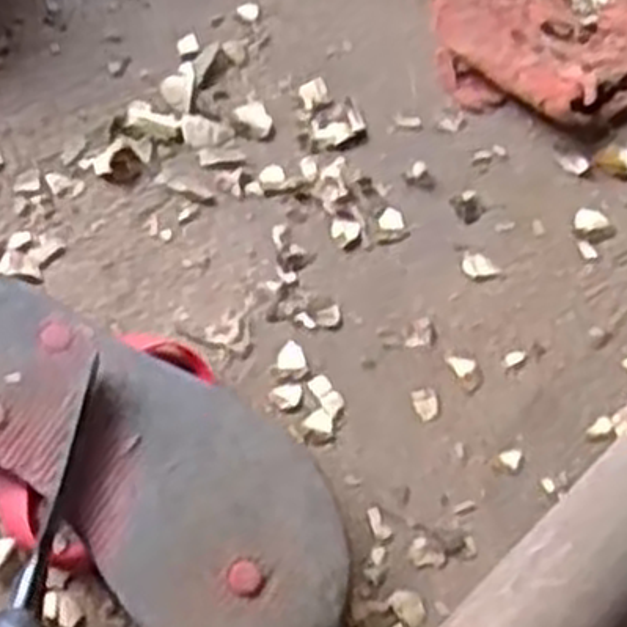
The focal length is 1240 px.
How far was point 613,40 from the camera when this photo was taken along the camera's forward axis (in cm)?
63.2

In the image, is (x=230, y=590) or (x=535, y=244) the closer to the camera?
(x=230, y=590)

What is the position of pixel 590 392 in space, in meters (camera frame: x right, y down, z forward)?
(0.125, 0.036, 0.572)

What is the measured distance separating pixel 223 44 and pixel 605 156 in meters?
0.195

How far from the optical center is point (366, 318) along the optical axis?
22.62 inches

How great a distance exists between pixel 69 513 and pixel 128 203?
0.158 meters

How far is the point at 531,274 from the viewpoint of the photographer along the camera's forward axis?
59.2 centimetres

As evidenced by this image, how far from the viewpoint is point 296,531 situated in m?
0.502

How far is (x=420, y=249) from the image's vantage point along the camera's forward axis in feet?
1.944

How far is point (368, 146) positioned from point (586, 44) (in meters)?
0.123

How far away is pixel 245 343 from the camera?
22.26 inches

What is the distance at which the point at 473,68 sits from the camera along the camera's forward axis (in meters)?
0.620

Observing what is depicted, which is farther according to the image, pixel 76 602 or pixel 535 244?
pixel 535 244

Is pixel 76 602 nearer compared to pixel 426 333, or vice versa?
pixel 76 602

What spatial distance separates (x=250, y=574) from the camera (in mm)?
495

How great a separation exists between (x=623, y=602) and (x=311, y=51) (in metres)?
0.304

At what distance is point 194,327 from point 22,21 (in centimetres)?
18.5

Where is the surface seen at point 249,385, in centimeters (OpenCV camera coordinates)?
(-2.9, 3.3, 55.8)

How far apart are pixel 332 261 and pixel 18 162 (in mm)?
158

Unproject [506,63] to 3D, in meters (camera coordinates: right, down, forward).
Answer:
(0.094, -0.122, 0.619)

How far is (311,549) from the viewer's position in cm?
50.0
